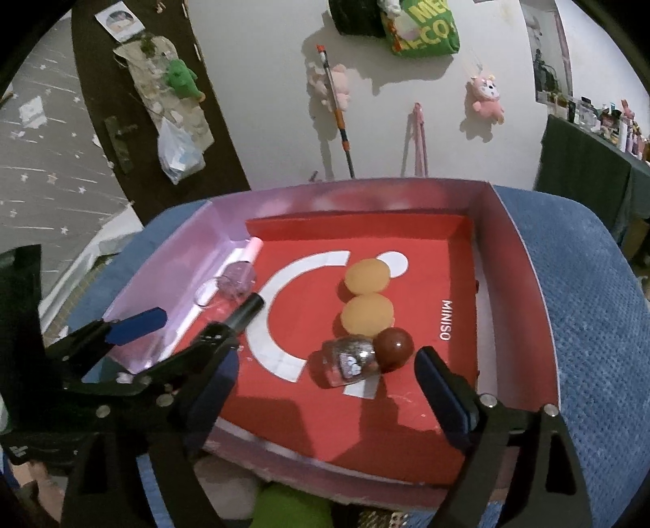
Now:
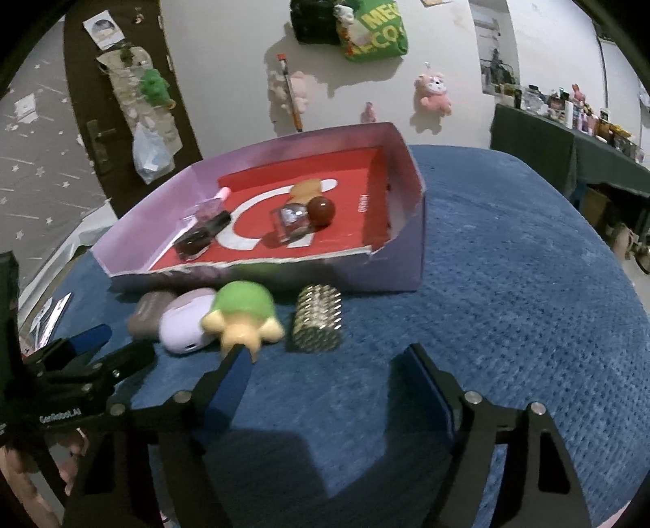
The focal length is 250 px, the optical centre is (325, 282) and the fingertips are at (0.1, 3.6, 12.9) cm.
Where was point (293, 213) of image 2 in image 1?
[357, 362]
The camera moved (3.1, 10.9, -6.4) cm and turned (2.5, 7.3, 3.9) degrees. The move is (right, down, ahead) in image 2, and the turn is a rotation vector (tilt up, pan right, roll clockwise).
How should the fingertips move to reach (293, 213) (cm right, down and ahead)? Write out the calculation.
In image 1: (357, 362)
Lens distortion: small
Corrected for the turn = (357, 362) rotated by (-2.5, -7.3, -3.9) degrees = (331, 372)
Disparity in y = 372 - 213 = 159 px
Pixels from centre = 372 - 282 = 90 px
Depth = (focal length * move down - pixels from centre * move ahead) / disparity = (250 * 10.9 - 90 * (-6.4)) / 159 = (2725 - (-576)) / 159 = 3301 / 159 = 20.8 cm
Right of the camera ~ -2.8 cm
Down from the camera ~ -6.0 cm
From the fingertips = (right, down, depth) - fingertips = (-2.8, -6.0, 20.8) - (0.1, 3.6, 12.9) = (-2.9, -9.6, 7.9) cm
Between the fingers? no
